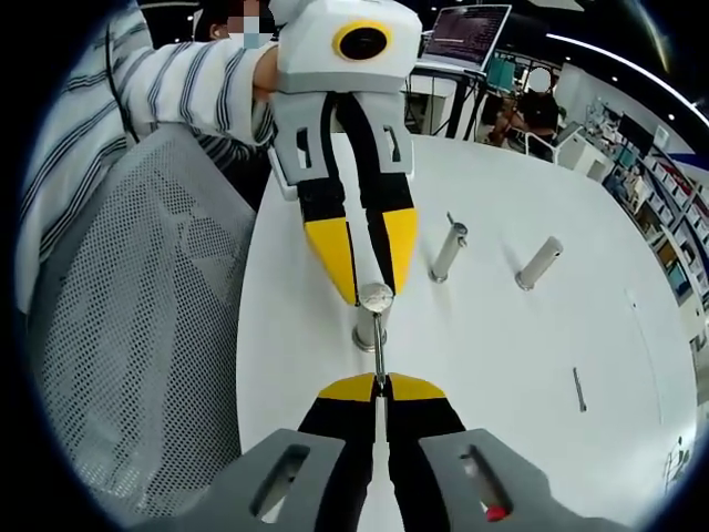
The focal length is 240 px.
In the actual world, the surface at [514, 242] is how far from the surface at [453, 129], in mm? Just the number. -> 629
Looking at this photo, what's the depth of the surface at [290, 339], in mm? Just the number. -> 173
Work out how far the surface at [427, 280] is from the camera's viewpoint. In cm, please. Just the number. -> 21.7
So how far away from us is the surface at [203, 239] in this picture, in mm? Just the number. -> 191
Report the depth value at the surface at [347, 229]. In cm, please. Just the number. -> 11.5
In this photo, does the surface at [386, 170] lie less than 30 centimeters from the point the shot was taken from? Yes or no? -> Yes.
